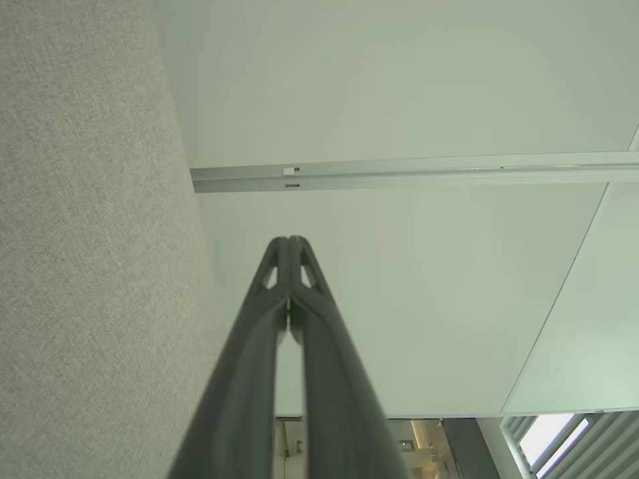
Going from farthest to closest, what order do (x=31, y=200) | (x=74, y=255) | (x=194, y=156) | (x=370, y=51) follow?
(x=194, y=156) → (x=370, y=51) → (x=74, y=255) → (x=31, y=200)

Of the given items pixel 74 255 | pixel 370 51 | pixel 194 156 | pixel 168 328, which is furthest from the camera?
pixel 194 156

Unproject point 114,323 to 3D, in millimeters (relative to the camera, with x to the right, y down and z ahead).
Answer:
(-141, 59, 208)

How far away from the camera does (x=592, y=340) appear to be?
1.002 metres

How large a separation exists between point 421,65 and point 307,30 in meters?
0.200

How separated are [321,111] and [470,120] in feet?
0.892

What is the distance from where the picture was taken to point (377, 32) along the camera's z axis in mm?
524

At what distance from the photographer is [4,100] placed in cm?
12.4

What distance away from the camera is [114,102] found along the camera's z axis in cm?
21.2

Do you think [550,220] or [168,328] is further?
[550,220]

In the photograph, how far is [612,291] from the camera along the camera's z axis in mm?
907

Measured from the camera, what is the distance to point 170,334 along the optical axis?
0.301 m

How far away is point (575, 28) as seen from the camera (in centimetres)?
53.6

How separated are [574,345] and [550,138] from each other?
0.689 m

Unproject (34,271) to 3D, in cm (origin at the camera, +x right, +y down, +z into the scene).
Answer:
(-14.2, 1.7, 14.3)

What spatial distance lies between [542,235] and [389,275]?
34.2 cm

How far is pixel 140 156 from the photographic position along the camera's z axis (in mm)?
250

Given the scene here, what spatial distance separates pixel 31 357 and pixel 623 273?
3.806 feet

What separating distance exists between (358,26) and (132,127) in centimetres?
43.4

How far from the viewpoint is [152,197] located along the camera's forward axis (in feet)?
0.884

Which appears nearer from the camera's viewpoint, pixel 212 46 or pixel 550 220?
pixel 212 46

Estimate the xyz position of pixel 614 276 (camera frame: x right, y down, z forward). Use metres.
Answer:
(0.736, 0.092, 0.879)

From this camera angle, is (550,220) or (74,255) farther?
(550,220)
